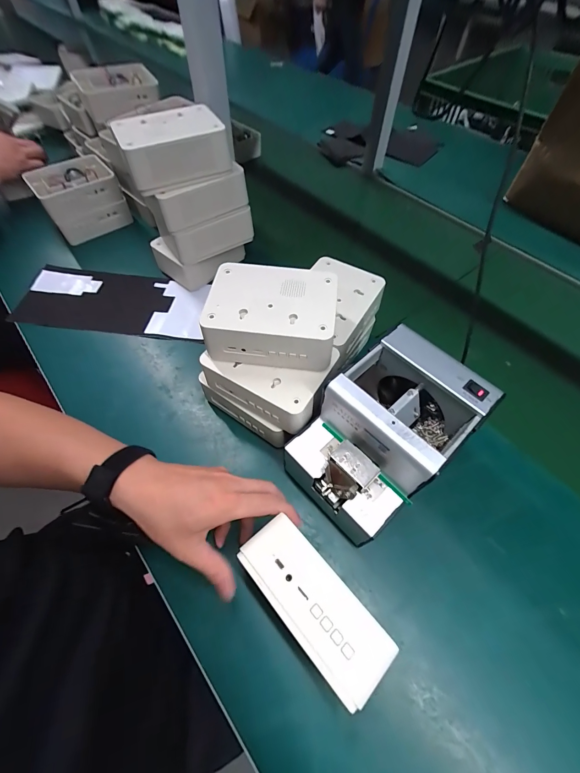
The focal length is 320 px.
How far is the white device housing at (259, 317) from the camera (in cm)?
36.9
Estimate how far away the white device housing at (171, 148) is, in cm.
46.8
